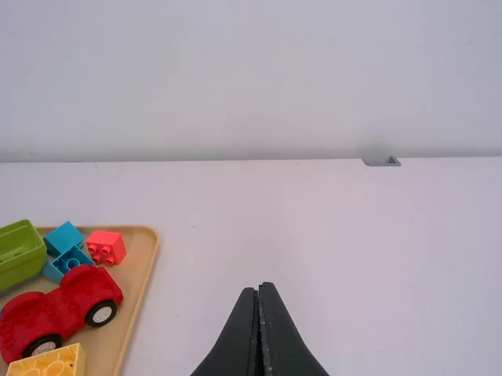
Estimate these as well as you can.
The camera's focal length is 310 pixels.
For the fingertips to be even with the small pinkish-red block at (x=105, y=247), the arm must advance 0.199 meters.
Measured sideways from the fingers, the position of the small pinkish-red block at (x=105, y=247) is 0.165 meters left.
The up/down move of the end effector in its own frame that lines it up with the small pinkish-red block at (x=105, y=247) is 0.128 meters down.
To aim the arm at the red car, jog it 0.170 meters left and 0.140 meters down.
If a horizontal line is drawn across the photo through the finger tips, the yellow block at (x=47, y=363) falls below it.
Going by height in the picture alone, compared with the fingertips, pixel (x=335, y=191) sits higher.
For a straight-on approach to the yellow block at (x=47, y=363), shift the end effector 0.163 meters left and 0.151 meters down.
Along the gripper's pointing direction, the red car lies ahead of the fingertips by 0.127 meters.
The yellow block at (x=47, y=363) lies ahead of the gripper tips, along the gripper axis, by 0.082 meters.
